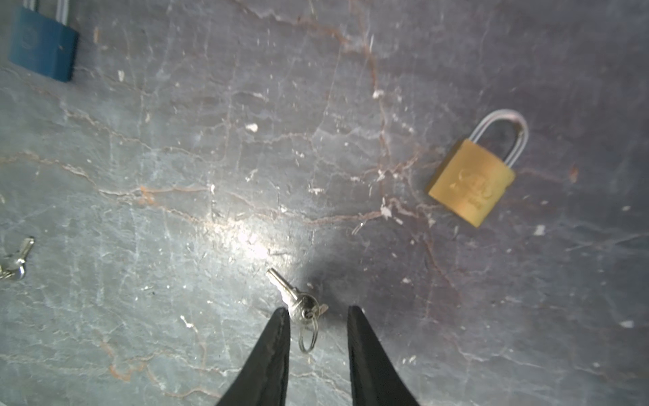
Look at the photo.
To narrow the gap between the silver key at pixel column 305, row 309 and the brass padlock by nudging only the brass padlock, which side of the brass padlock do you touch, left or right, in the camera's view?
right
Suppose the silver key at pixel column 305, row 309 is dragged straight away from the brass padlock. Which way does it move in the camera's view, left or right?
left
